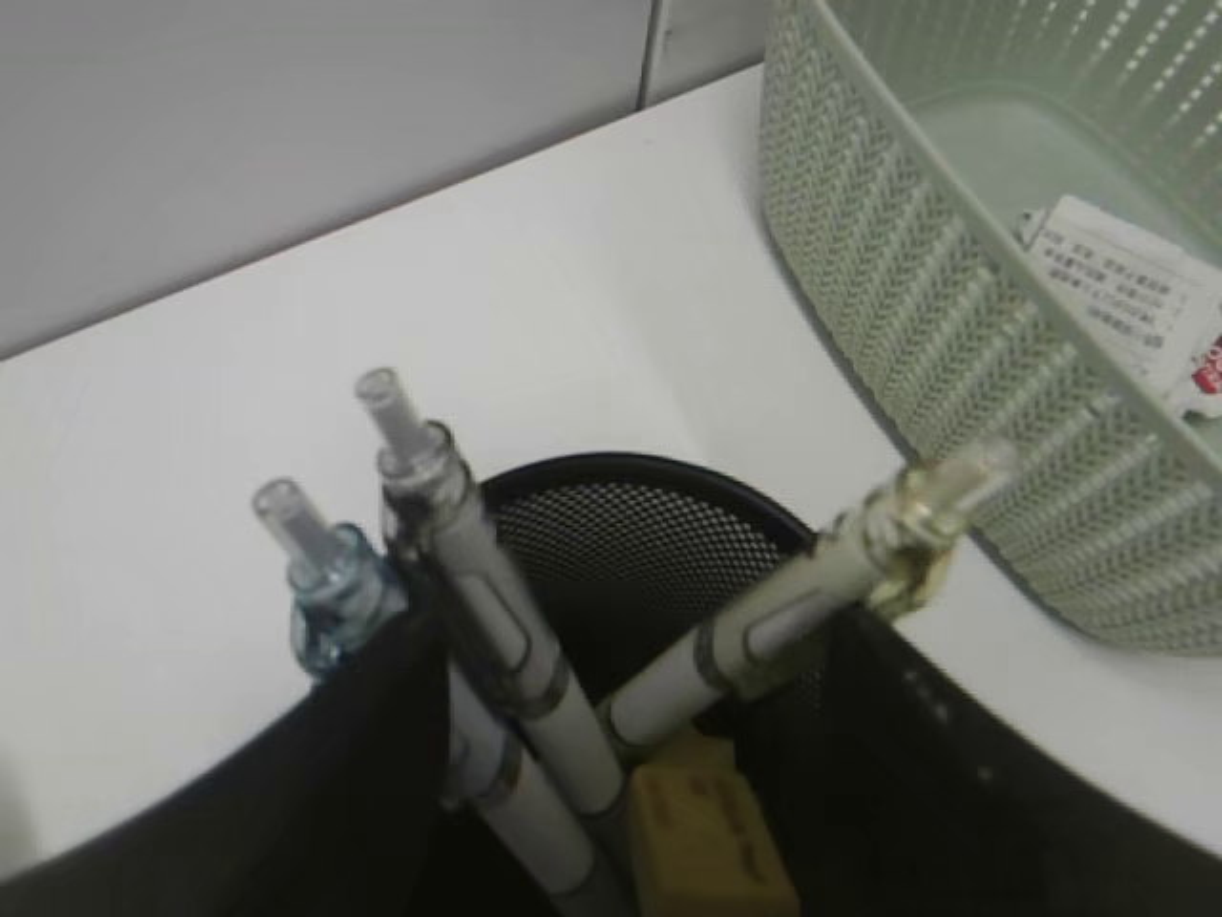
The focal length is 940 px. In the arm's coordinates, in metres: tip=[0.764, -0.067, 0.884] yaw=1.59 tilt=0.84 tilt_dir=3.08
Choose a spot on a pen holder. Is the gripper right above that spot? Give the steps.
Pen holder: pixel (650, 554)
Where the gripper would land: (608, 747)
Offset right in the picture ≈ 0.007 m
Offset up in the picture ≈ 0.031 m
Picture right, in the arm's axes = (cos(yaw), sin(yaw)) = (cos(1.59), sin(1.59)) = (-0.019, 1.000)
Picture up, in the arm's axes = (-sin(yaw), cos(yaw)) = (-1.000, -0.019)
Move = offset right × picture right + offset up × picture up = 0.007 × (-0.019, 1.000) + 0.031 × (-1.000, -0.019) = (-0.031, 0.006) m
Target = tip + move = (0.764, -0.067) + (-0.031, 0.006) = (0.733, -0.061) m
Length of the move = √((-0.031)² + 0.006²) = 0.032 m
Lined up (within 0.02 m)? 0.032 ≥ 0.02, so no
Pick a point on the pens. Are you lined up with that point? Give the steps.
Pens: pixel (506, 652)
Where the gripper would land: (608, 747)
Offset right in the picture ≈ -0.017 m
Offset up in the picture ≈ 0.010 m
Picture right, in the arm's axes = (cos(yaw), sin(yaw)) = (cos(1.59), sin(1.59)) = (-0.019, 1.000)
Picture up, in the arm's axes = (-sin(yaw), cos(yaw)) = (-1.000, -0.019)
Move = offset right × picture right + offset up × picture up = -0.017 × (-0.019, 1.000) + 0.010 × (-1.000, -0.019) = (-0.010, -0.017) m
Target = tip + move = (0.764, -0.067) + (-0.010, -0.017) = (0.754, -0.084) m
Length of the move = √((-0.010)² + (-0.017)²) = 0.01972 m
Lined up (within 0.02 m)? 0.01972 < 0.02, so yes
